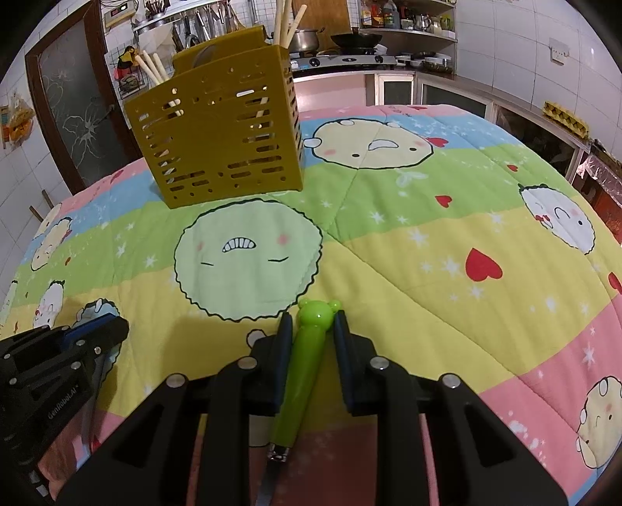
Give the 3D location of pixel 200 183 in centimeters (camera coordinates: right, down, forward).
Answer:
(-10.7, -7.0, 20.7)

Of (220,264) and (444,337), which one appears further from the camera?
(220,264)

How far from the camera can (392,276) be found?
0.439ft

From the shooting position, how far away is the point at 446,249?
0.137m

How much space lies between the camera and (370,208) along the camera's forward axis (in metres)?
0.175

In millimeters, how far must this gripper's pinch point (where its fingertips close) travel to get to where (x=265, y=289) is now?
35

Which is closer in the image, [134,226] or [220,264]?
[220,264]

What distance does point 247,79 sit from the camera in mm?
139

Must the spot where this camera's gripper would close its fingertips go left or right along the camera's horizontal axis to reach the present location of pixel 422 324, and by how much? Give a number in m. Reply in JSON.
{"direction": "right", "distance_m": 0.057}

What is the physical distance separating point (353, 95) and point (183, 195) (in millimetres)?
1249

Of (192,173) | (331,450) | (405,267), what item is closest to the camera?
(331,450)

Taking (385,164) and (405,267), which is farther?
(385,164)

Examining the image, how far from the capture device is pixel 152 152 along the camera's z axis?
177 mm

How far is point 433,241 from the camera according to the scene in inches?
5.66

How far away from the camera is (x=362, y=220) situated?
168 millimetres

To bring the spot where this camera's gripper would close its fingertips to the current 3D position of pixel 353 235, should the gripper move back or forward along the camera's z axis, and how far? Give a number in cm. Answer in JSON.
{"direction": "forward", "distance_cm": 3.1}

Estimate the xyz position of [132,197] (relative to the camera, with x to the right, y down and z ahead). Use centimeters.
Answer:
(-24.8, -8.0, 25.7)

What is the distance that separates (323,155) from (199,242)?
0.158m

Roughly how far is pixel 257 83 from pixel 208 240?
128 mm

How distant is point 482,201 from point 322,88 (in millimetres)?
1150

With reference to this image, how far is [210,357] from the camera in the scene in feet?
0.380

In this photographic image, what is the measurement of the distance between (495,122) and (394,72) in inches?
24.63

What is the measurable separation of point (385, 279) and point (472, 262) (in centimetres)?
6.1

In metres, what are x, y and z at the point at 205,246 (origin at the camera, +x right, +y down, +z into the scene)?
(-0.081, -0.007, 0.170)

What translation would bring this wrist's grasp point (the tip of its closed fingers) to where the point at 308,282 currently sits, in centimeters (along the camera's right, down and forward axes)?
(-0.3, -2.1, 1.2)

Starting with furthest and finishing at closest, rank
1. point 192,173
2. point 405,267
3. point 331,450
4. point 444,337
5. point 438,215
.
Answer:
1. point 192,173
2. point 438,215
3. point 405,267
4. point 444,337
5. point 331,450

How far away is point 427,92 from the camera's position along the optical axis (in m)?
1.066
